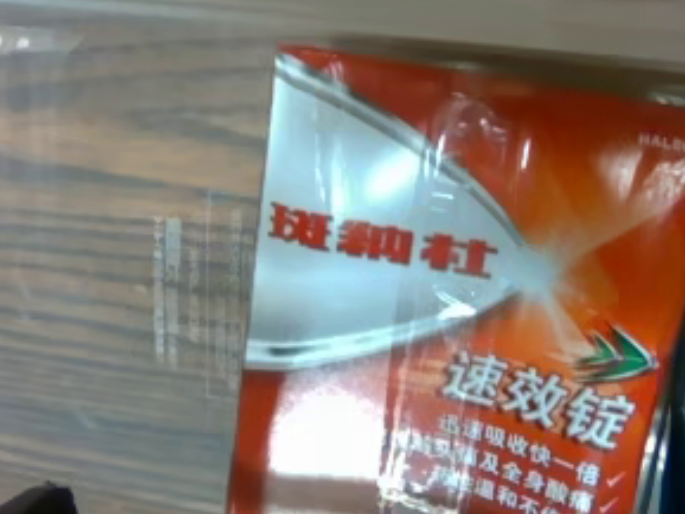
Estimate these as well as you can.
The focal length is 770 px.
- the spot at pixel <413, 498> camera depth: 0.133 metres.
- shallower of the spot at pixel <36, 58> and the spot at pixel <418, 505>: The spot at pixel <418, 505>.
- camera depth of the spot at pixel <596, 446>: 0.120 metres.
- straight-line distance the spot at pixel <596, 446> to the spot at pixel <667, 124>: 0.051 metres.
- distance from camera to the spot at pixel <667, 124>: 0.110 metres.
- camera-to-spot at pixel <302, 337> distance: 0.133 metres.
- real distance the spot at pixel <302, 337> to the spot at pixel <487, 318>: 0.032 metres.
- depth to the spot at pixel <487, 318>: 0.123 metres.
